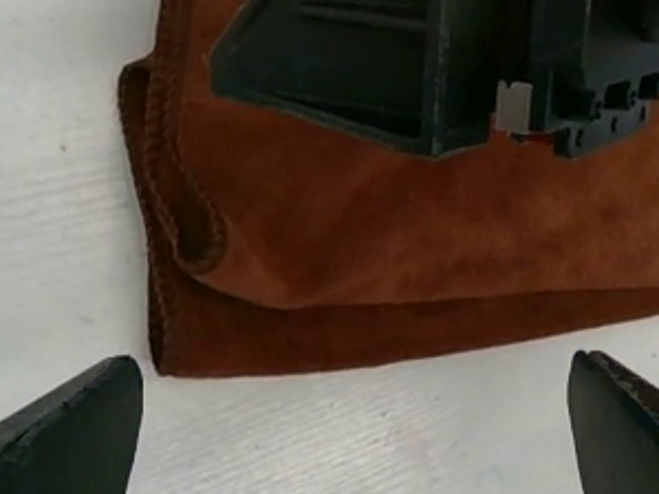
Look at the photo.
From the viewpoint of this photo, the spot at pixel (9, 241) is 28.9 cm away.
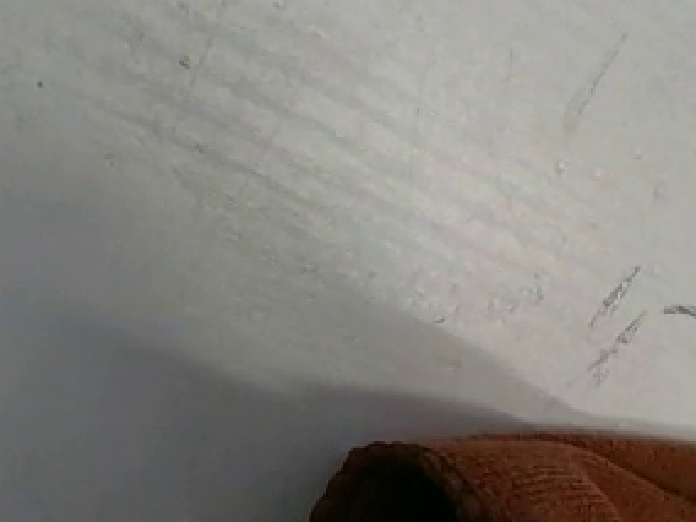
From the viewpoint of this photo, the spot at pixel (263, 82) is 14.3 cm away.
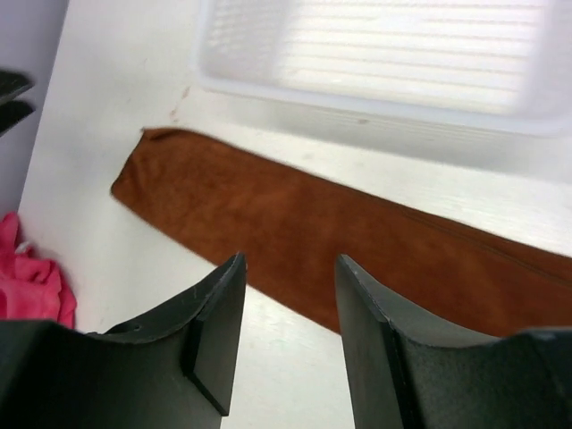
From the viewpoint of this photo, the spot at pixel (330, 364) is 37.6 cm away.
